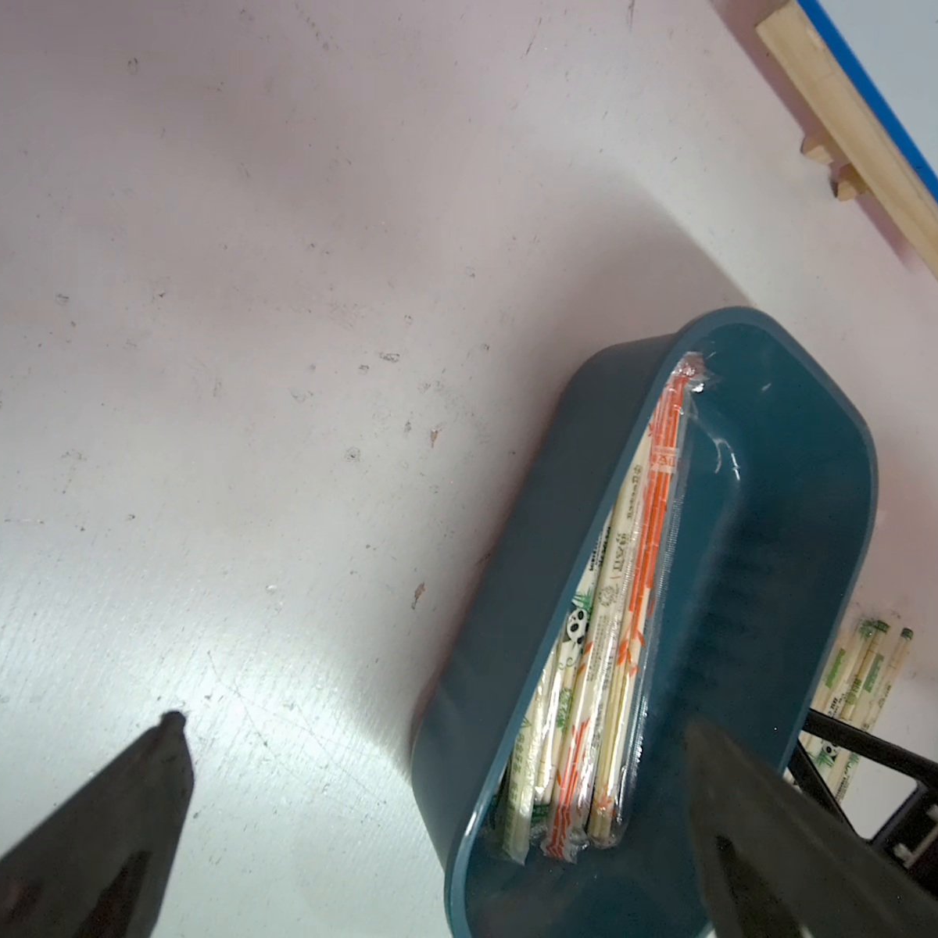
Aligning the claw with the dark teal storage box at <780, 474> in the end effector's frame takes 18.1 cm to the right and 3.9 cm down.
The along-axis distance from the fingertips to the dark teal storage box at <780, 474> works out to 17.5 cm.
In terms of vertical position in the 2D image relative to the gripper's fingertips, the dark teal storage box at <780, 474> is further up.
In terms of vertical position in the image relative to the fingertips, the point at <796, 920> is further down.
